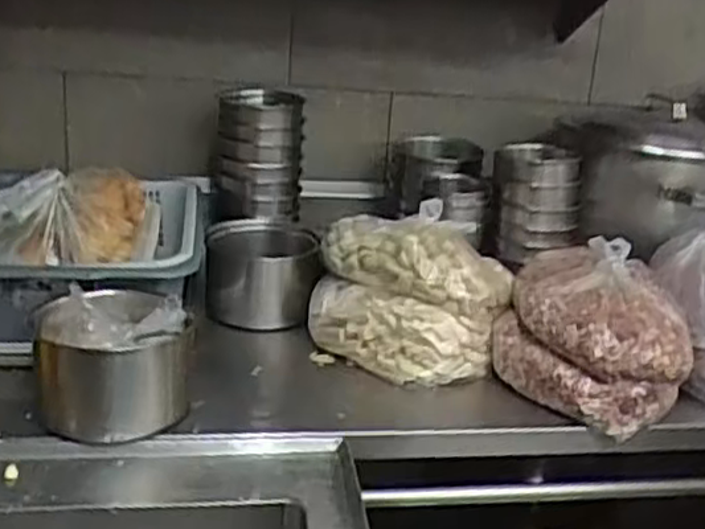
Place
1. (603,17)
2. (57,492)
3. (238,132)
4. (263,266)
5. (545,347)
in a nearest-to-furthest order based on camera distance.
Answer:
1. (57,492)
2. (545,347)
3. (263,266)
4. (238,132)
5. (603,17)

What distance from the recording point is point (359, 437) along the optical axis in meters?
1.083

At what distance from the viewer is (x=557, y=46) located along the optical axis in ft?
5.221

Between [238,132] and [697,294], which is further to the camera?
[238,132]

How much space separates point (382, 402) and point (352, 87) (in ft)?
2.321

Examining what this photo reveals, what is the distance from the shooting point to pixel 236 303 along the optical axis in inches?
56.30

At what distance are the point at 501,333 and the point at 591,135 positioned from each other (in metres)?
0.415

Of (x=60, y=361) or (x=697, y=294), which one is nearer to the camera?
(x=60, y=361)

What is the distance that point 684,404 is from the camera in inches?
46.73

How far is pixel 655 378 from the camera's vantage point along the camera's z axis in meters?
1.106

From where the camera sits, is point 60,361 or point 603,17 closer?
point 60,361

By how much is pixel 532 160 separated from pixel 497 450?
51.0 cm

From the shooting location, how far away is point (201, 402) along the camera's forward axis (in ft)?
3.712

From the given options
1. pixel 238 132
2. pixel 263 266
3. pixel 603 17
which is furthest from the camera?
pixel 603 17

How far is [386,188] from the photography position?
5.500ft

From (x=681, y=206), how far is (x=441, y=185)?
1.333 ft

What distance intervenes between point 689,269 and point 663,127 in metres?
0.348

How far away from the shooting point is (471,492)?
118.8 centimetres

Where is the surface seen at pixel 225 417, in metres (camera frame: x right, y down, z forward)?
(-0.168, 0.203, 1.144)

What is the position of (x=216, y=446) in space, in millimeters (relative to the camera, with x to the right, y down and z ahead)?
(-166, 222, 1051)

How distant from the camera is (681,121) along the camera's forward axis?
4.891 feet

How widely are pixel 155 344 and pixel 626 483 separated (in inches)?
26.90

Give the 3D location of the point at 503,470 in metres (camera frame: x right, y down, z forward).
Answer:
(0.205, 0.280, 1.158)
